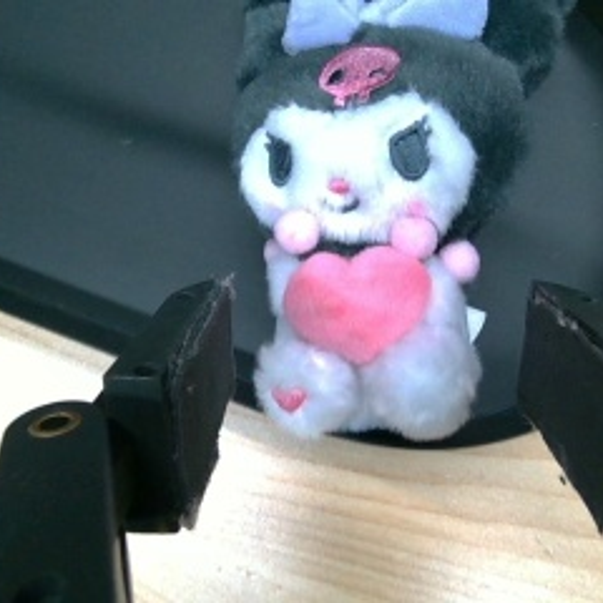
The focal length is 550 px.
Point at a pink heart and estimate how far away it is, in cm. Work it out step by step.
Pixel: (358, 297)
Opposite edges: (299, 271), (413, 323)
Size in the image = sqrt((413 - 299)**2 + (323 - 271)**2) = 125 px
Actual size ~ 2.7 cm
Distance = focal length * actual size / size in the image = 550 * 2.7 / 125 = 11.9 cm
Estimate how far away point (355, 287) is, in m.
0.114
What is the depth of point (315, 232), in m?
0.124
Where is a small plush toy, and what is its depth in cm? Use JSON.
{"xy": [388, 84], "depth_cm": 12.1}
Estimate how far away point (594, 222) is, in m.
0.163
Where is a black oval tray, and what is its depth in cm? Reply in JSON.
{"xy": [18, 164], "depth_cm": 17.4}
